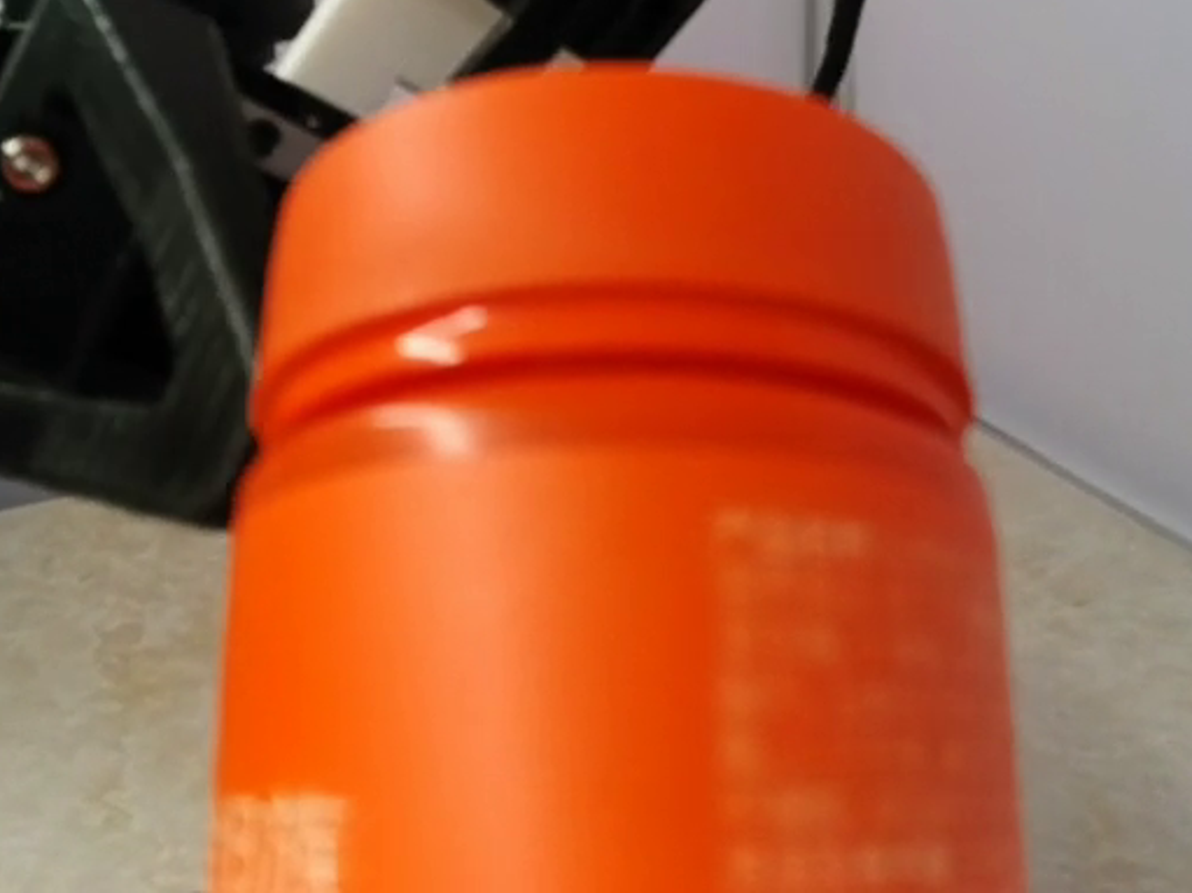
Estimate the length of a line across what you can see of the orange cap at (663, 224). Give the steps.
Real size ≈ 4.3 cm
Endpoints: (275, 243), (937, 212)
Size in pixels = √((937 - 275)² + (243 - 212)²) = 663 px
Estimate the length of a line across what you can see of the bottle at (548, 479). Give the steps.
Real size ≈ 4.3 cm
Endpoints: (246, 479), (978, 479)
Size in pixels = 978 - 246 = 732 px
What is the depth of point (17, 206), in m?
0.134
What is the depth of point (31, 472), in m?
0.117
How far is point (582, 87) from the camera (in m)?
0.067
